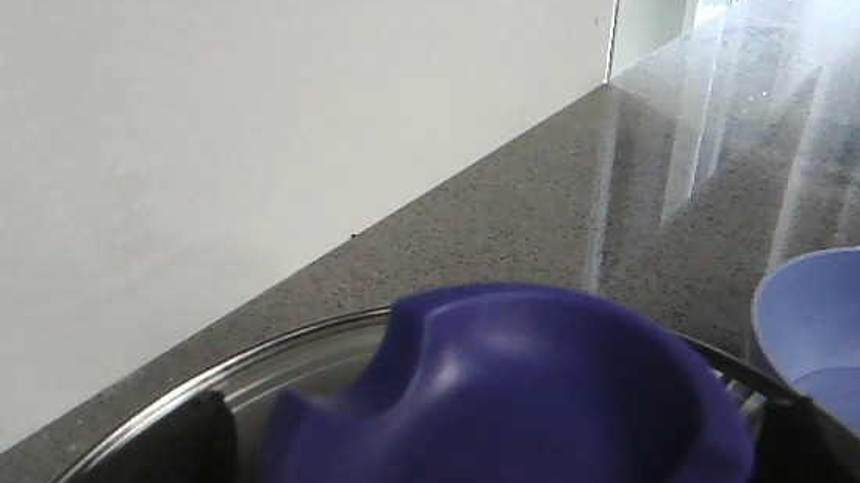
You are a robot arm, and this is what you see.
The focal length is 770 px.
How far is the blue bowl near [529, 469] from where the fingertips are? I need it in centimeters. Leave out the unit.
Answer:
1.5
